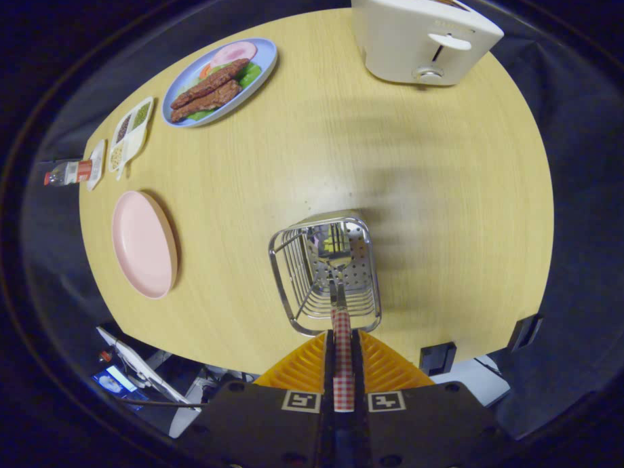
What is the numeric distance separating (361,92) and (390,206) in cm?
17.0

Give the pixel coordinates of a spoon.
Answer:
(342, 344)

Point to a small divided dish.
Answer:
(129, 131)

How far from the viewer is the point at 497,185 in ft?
0.646

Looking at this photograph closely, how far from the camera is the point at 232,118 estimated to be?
24.6 cm

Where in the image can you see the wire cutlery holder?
[287,283]

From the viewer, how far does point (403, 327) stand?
0.841ft

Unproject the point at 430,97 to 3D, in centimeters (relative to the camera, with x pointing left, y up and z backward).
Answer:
(-13.8, 20.4, -19.2)

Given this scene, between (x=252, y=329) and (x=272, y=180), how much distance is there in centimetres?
25.3

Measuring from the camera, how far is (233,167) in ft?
0.852

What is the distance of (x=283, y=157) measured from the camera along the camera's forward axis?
0.803 ft

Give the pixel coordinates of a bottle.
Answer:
(66, 173)

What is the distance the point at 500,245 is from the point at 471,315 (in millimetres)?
127

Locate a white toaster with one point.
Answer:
[422, 36]

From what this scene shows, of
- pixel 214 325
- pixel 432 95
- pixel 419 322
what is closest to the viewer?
pixel 432 95

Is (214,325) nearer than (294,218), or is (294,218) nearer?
(294,218)

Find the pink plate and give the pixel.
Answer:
(142,243)

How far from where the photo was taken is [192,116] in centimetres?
23.6

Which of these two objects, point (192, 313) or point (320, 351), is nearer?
point (320, 351)

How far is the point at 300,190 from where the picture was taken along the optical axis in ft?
0.817

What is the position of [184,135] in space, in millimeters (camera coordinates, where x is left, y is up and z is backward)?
(211, 177, -265)

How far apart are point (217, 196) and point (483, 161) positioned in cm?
35.0

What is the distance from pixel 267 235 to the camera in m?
0.268
